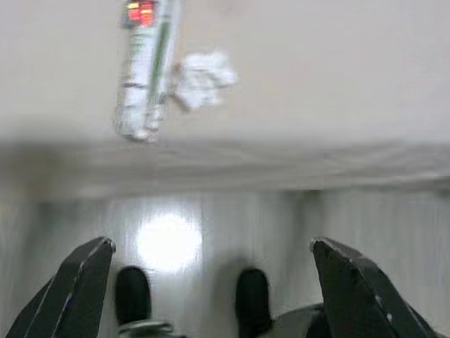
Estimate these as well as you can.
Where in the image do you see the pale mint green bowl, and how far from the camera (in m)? not in frame
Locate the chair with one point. not in view
